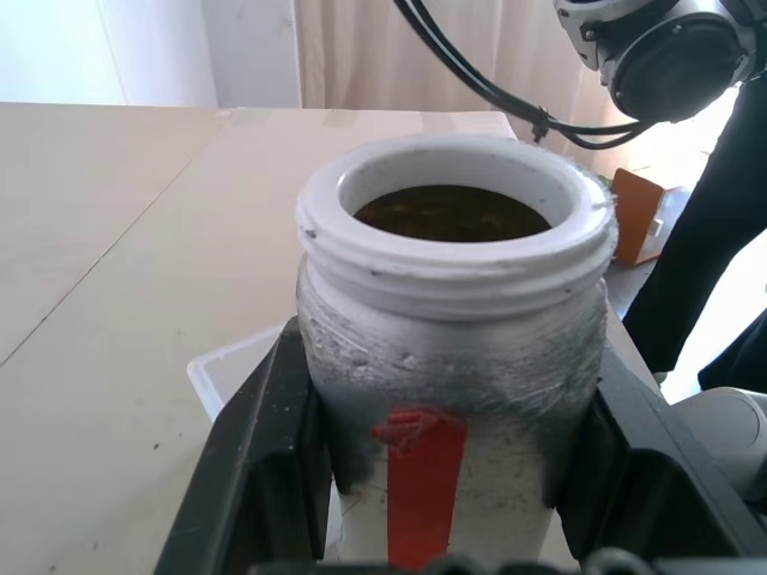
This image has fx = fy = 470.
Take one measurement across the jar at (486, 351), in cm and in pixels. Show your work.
Physical span ~ 4.0 cm
Endpoints: (306, 351), (601, 351)
Span in the image = 601 - 306 = 295 px
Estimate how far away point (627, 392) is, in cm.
6.7
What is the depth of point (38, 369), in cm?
27.2
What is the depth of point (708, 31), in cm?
23.2
